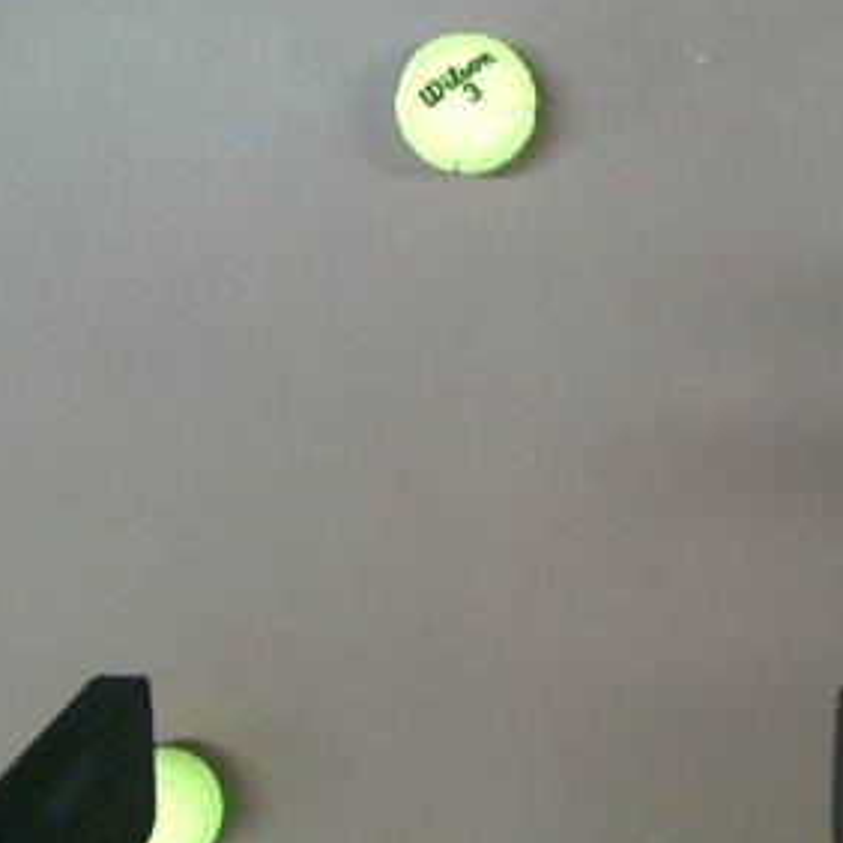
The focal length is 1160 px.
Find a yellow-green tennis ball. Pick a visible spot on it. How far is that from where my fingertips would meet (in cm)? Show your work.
Where the fingertips would meet: at (495, 752), depth ≈ 16.4 cm
Yellow-green tennis ball: at (470, 100), depth ≈ 55.0 cm
Ahead = object depth - fingertip depth = 55.0 - 16.4 = 38.6 cm
Right of the fingertips ≈ -3.6 cm
Down from the fingertips ≈ -16.4 cm
Distance = √(ahead² + right² + down²) = √(38.6² + (-3.6)² + (-16.4)²) = 42.1 cm
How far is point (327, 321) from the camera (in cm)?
62.7
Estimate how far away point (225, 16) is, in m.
0.606
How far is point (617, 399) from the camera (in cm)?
63.0
